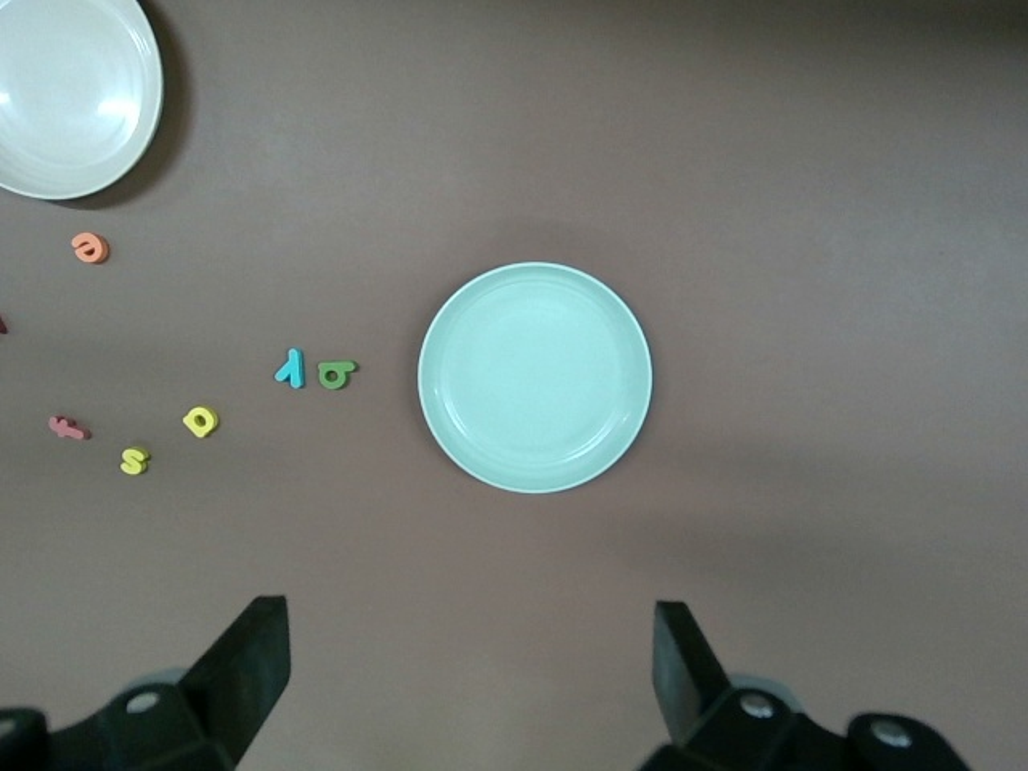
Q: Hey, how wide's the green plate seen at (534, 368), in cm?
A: Maybe 19.7 cm.
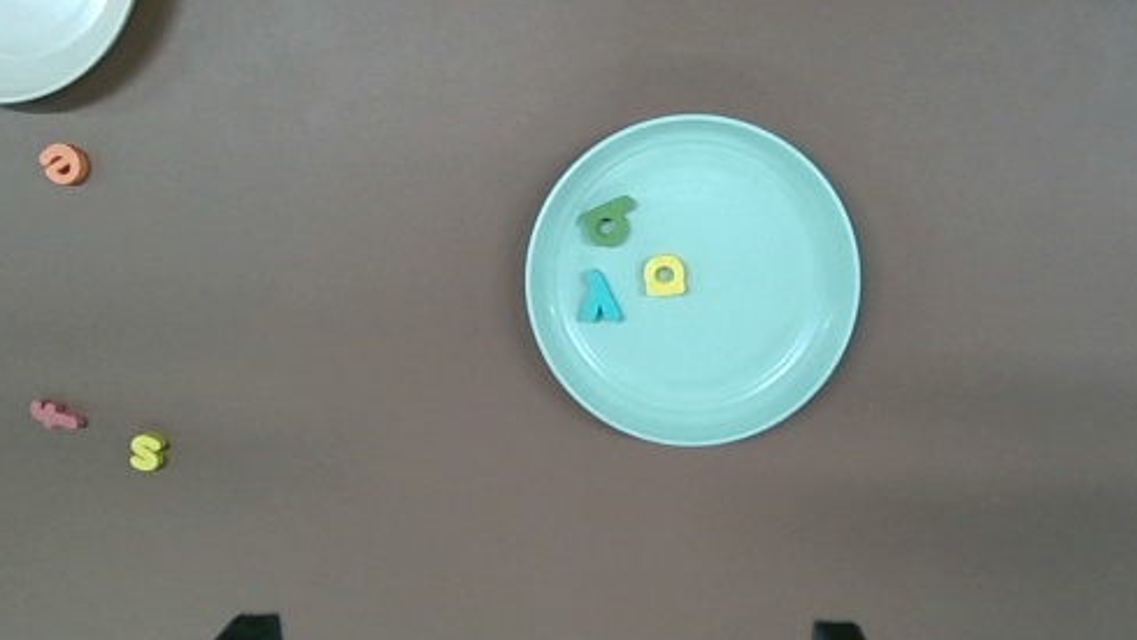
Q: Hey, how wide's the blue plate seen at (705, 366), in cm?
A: Maybe 19.7 cm.
